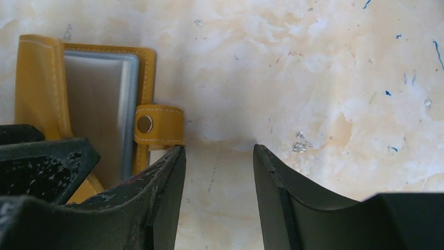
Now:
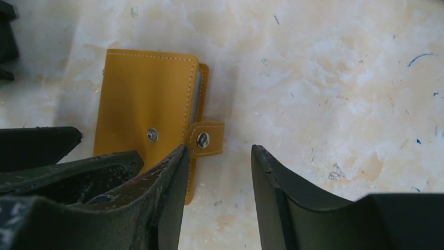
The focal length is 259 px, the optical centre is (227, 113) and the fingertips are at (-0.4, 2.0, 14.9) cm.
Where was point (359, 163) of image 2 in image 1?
[325, 128]
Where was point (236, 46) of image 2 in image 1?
[162, 9]
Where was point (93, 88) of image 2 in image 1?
out of view
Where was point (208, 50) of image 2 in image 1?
[130, 18]
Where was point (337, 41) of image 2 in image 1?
out of view
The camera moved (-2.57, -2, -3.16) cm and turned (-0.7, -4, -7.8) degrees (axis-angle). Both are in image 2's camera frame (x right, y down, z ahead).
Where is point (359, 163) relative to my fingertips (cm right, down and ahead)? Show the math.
Match in image 1: (325, 128)
Lens distortion: small
Without the rotation = (325, 128) rotated by (0.7, 4, 7.8) degrees = (343, 140)
Parallax in y = 140 - 163 = -23 px
Pixels from centre = 140 - 113 = 27 px
Depth = (focal length * move down - pixels from centre * move ahead) / parallax = (259 * (-2) - 27 * (-3.16)) / (-23) = (-518 - (-85.32)) / (-23) = -432.68 / (-23) = 18.8 cm
Right of the camera = (x - centre x) * depth / focal length = (359 - 227) * 18.8 / 259 = 9.6 cm
Down from the camera = (y - centre y) * depth / focal length = (163 - 113) * 18.8 / 259 = 3.6 cm
From the fingertips = (right, down, depth) - fingertips = (9.6, 3.6, 18.8) - (-0.4, 2.0, 14.9) = (10.0, 1.6, 3.9) cm
Between the fingers? no
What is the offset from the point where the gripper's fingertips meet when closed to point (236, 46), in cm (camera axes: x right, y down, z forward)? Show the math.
Match in image 1: (162, 9)
Lens distortion: small
Without the rotation = (162, 9) rotated by (0.7, 4, 7.8) degrees = (195, 0)
Parallax in y = 0 - 46 = -46 px
Pixels from centre = 0 - 113 = -113 px
Depth = (focal length * move down - pixels from centre * move ahead) / parallax = (259 * (-2) - (-113) * (-3.16)) / (-46) = (-518 - 357.08) / (-46) = -875.08 / (-46) = 19.0 cm
Right of the camera = (x - centre x) * depth / focal length = (236 - 227) * 19.0 / 259 = 0.7 cm
Down from the camera = (y - centre y) * depth / focal length = (46 - 113) * 19.0 / 259 = -4.9 cm
From the fingertips = (right, down, depth) - fingertips = (0.7, -4.9, 19.0) - (-0.4, 2.0, 14.9) = (1.1, -6.9, 4.1) cm
Between the fingers? no
